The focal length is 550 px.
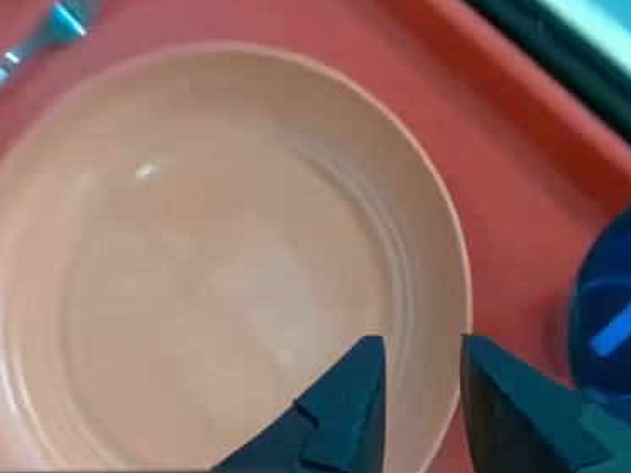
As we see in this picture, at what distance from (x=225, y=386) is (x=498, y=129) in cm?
18.8

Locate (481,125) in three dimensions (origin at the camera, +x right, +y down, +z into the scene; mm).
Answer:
(84, -56, 271)

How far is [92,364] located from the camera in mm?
294

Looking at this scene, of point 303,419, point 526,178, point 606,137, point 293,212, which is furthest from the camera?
point 293,212

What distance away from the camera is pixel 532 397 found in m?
0.073

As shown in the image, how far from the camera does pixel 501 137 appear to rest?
0.878ft

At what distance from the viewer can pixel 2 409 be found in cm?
27.7

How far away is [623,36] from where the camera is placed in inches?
10.13

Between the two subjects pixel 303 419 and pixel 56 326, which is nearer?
pixel 303 419

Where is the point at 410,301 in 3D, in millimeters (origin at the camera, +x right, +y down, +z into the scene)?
(44, 30, 250)

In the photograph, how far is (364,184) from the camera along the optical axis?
0.265m

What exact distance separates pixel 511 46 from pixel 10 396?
0.297 m

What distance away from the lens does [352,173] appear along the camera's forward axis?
269 mm

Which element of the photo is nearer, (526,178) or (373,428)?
(373,428)

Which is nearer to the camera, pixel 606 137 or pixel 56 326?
pixel 606 137

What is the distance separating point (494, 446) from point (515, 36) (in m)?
0.236

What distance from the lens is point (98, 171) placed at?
11.89 inches

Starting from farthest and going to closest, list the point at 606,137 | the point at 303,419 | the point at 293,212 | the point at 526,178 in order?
1. the point at 293,212
2. the point at 526,178
3. the point at 606,137
4. the point at 303,419

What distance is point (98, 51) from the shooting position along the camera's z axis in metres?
0.335

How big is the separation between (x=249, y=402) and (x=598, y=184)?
0.650 ft

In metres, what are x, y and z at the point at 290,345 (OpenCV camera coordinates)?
(-0.012, 0.054, 0.272)

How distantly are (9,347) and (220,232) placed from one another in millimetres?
119

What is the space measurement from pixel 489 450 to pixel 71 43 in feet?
1.118
